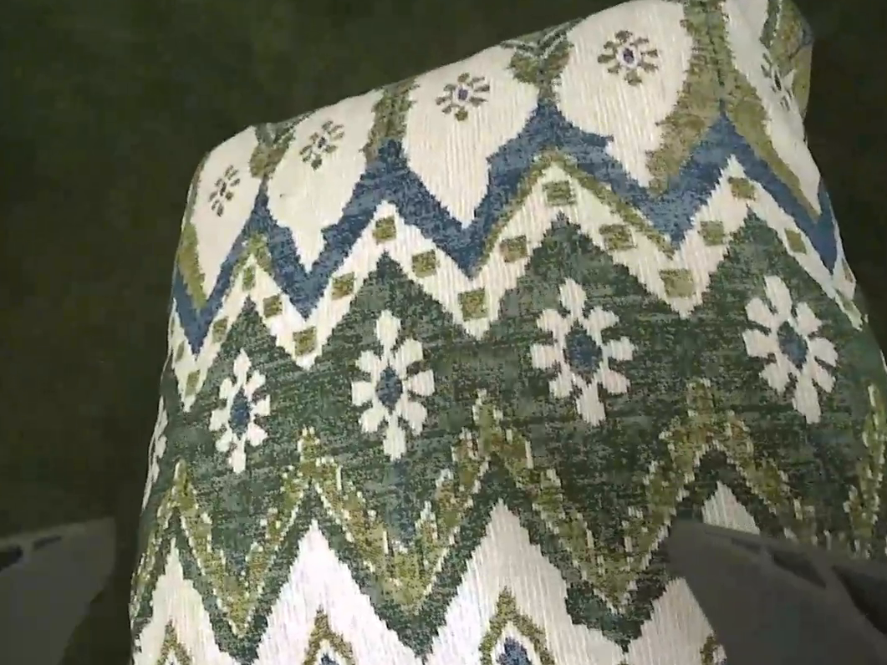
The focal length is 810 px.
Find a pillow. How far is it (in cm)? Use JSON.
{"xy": [518, 307], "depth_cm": 34.1}
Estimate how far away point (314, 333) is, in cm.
38.1
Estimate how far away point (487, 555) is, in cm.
32.1
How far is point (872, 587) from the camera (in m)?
0.08
